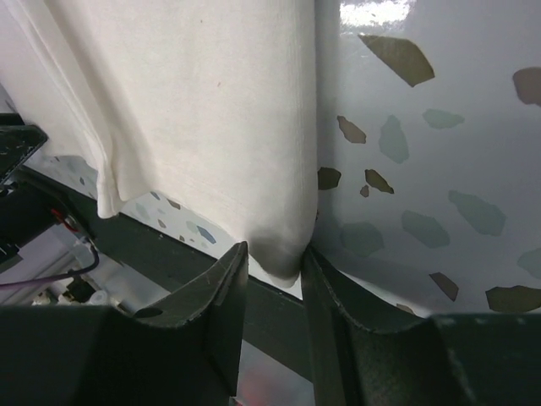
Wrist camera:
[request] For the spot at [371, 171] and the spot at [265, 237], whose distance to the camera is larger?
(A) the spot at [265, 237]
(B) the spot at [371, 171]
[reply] (A)
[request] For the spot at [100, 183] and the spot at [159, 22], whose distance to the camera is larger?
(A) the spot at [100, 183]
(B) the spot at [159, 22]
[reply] (A)
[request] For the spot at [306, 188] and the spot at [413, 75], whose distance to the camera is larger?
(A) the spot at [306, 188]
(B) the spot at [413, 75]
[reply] (A)
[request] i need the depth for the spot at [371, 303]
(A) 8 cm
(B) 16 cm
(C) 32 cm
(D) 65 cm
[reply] (A)
